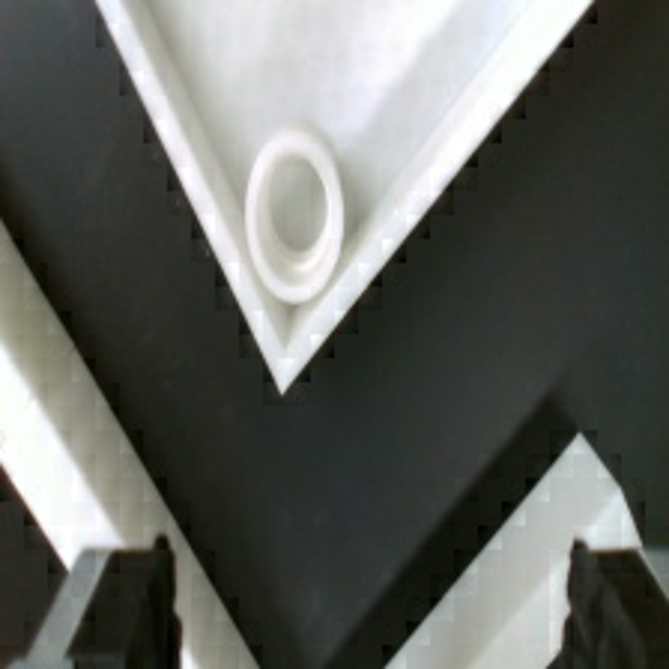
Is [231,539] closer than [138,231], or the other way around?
[138,231]

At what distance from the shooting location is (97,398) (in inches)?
7.18

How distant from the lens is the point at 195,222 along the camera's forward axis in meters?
0.178

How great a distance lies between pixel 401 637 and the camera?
0.213 metres

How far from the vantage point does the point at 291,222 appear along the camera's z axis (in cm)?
17.8

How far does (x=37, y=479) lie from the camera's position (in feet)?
0.540

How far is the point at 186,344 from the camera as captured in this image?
0.611ft

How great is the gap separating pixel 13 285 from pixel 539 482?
0.208 meters

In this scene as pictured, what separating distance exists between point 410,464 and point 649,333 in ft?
0.341

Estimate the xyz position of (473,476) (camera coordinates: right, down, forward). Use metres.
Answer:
(0.057, 0.035, 0.202)

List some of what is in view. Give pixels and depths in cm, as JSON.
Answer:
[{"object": "round socket", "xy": [294, 210], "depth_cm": 17.7}]

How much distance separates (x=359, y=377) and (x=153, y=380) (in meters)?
0.082

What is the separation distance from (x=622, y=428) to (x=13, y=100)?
25.0 centimetres

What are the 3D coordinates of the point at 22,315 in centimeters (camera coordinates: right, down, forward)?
(-11.3, -0.3, 16.8)

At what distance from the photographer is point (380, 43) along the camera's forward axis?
0.171 meters

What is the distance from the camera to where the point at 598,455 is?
0.203 meters

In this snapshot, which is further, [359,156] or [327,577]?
[327,577]
